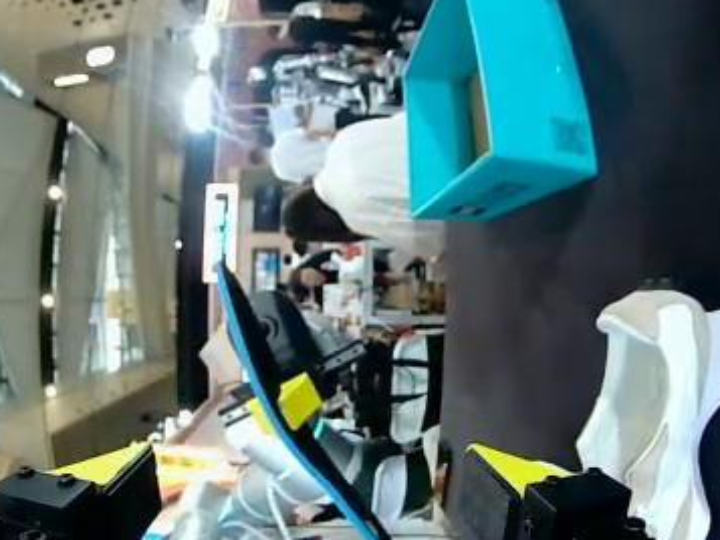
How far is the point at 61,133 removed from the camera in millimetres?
5105

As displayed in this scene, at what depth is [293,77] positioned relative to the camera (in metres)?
4.140

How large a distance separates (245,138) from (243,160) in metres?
0.424

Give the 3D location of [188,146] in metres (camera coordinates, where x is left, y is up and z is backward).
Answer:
(2.680, 2.025, -6.195)

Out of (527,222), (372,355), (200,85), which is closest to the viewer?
(527,222)

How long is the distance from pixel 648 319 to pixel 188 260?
7.233m

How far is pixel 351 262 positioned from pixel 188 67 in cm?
471.4

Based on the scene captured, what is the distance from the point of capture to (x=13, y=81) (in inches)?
154.45

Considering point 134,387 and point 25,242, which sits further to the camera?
point 134,387

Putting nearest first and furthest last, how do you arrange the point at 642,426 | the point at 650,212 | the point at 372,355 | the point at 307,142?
1. the point at 642,426
2. the point at 650,212
3. the point at 372,355
4. the point at 307,142

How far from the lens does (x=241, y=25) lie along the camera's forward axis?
16.543 ft

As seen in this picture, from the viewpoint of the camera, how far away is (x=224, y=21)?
5.081 metres

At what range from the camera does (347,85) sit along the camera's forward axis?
4.410 metres

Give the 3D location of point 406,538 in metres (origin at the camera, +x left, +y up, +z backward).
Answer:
(-0.133, -0.662, -0.901)

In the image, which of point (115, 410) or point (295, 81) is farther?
point (115, 410)

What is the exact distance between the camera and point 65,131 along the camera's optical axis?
5.115 meters

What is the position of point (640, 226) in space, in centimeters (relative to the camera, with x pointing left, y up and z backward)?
(-28.3, 4.8, -35.9)

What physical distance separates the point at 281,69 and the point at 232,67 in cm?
202.5

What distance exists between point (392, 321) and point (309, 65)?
2876mm

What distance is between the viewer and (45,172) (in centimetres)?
495.2

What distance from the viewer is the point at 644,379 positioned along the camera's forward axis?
0.912 feet

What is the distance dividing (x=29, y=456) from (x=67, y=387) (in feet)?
4.263
